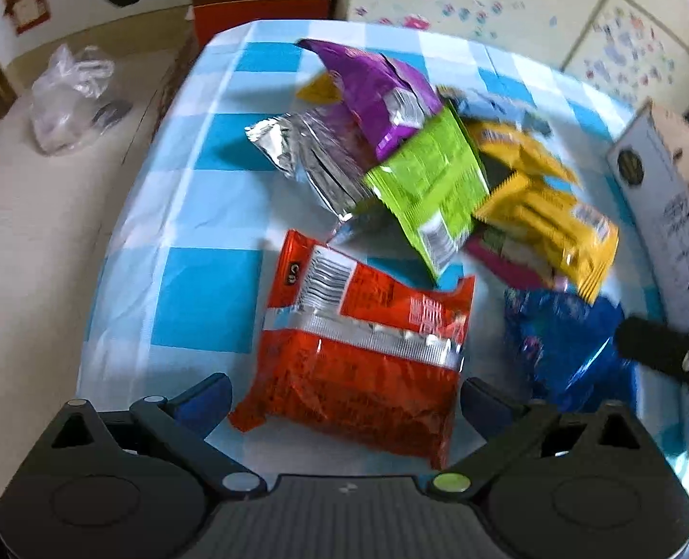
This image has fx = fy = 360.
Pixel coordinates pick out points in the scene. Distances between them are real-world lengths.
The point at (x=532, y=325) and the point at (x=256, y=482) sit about 0.137 m from each other.
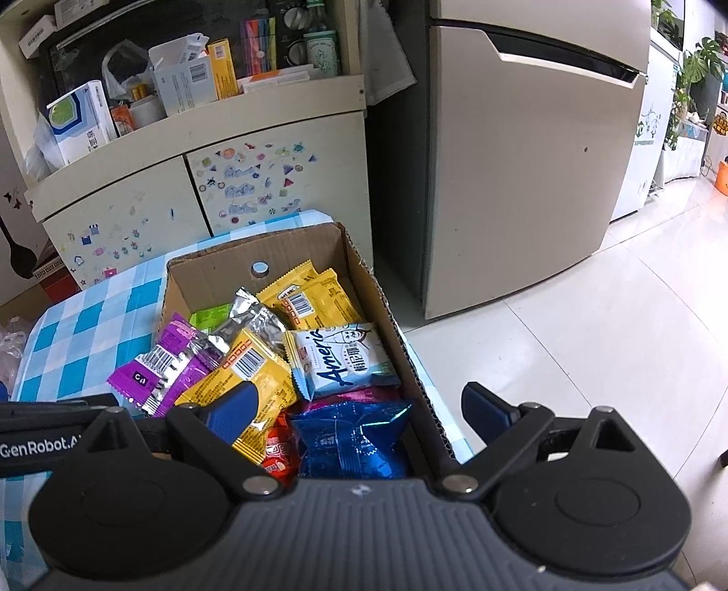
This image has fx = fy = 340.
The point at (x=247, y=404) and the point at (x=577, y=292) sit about 0.858 m from each other.
